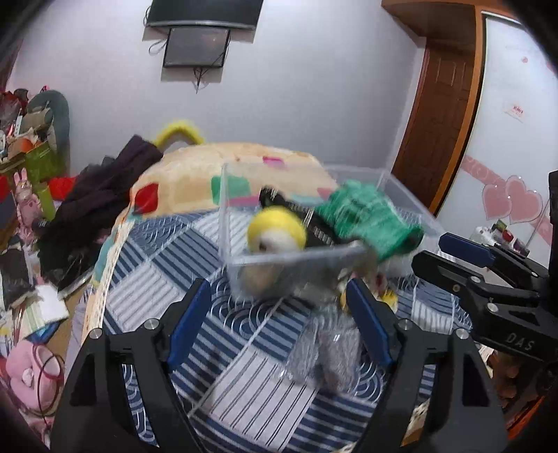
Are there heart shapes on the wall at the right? Yes, pink ones.
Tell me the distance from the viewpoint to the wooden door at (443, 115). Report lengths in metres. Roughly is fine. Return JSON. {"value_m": 1.4}
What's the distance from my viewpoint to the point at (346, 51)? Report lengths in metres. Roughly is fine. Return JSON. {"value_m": 1.2}
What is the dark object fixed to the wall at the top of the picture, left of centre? A flat, dark rectangular panel with cables
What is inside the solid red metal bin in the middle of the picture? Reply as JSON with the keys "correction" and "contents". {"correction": "The bin is see-through and looks like plastic, not solid red metal.", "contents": ["green cloth", "black cloth", "yellow rounded item"]}
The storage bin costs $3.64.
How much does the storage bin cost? $3.64
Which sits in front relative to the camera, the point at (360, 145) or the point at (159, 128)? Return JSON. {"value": "point at (159, 128)"}
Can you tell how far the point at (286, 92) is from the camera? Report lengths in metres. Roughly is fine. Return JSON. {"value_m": 1.4}
